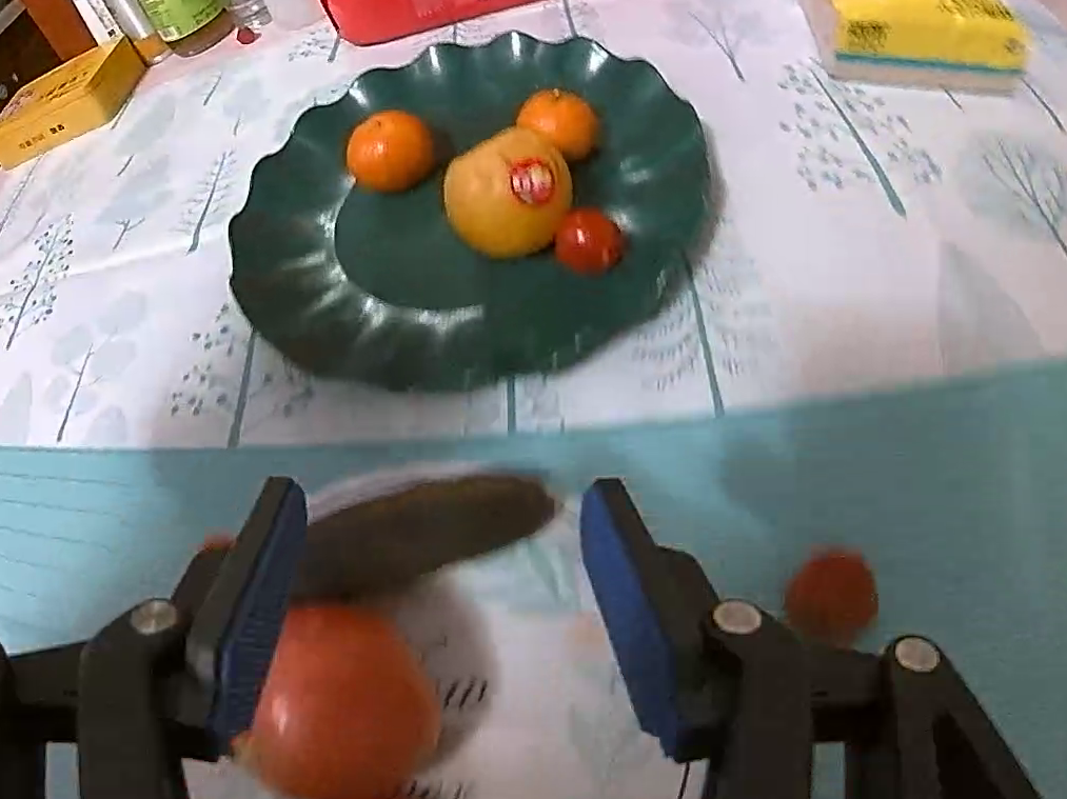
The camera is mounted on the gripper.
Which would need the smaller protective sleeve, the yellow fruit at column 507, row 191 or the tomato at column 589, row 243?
the tomato

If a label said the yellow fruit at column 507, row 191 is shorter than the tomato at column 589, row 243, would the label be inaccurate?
yes

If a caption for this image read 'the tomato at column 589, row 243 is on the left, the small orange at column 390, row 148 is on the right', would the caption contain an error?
yes

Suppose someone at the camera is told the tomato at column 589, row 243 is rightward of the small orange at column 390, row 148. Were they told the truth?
yes

